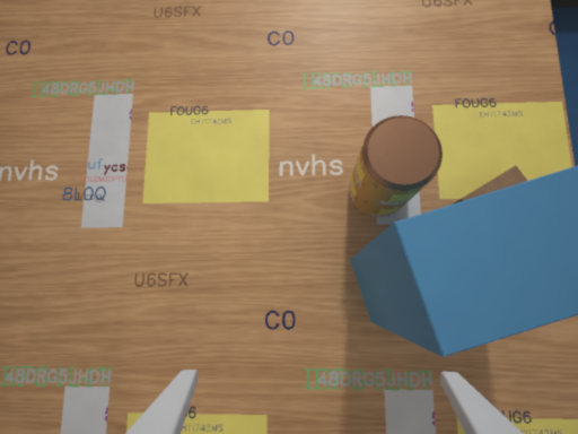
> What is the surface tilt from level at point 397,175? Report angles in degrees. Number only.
0
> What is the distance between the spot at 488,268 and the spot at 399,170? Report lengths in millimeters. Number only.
139
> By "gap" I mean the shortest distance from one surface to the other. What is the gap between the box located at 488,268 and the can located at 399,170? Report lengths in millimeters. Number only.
33
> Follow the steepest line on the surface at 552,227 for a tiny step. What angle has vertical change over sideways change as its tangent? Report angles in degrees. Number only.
0
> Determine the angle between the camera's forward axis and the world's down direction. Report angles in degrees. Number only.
11
